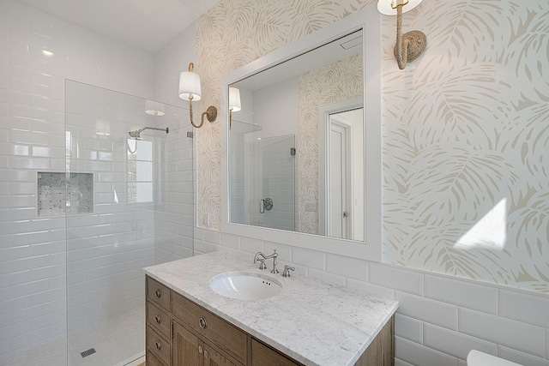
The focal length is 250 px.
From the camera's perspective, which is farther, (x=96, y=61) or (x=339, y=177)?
(x=96, y=61)

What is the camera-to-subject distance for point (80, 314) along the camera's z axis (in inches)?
79.4

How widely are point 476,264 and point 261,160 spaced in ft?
3.98

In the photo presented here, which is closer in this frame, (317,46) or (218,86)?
(317,46)

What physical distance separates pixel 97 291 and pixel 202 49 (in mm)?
2208

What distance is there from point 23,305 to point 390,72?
10.1ft

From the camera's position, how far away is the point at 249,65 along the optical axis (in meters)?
1.70

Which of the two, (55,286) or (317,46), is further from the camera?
(55,286)

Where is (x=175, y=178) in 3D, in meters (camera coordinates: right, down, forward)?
(-0.90, -0.04, 2.33)

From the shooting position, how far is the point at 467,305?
922 millimetres

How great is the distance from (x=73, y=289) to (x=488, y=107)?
2.82 meters

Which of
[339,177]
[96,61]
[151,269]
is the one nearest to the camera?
[339,177]

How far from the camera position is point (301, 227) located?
1.43 meters

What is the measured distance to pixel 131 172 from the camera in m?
2.16

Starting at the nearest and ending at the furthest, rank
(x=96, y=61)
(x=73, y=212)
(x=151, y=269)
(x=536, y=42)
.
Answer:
1. (x=536, y=42)
2. (x=151, y=269)
3. (x=73, y=212)
4. (x=96, y=61)

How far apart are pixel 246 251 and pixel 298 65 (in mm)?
1214

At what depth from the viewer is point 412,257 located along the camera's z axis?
105cm

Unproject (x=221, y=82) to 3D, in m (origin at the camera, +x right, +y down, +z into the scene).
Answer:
(-0.40, -0.75, 1.91)

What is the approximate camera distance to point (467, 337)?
0.92 metres

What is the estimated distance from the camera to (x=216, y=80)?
6.52ft

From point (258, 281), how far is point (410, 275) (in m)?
0.78

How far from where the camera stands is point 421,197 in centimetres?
103

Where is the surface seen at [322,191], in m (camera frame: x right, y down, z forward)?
(0.26, 0.05, 1.37)
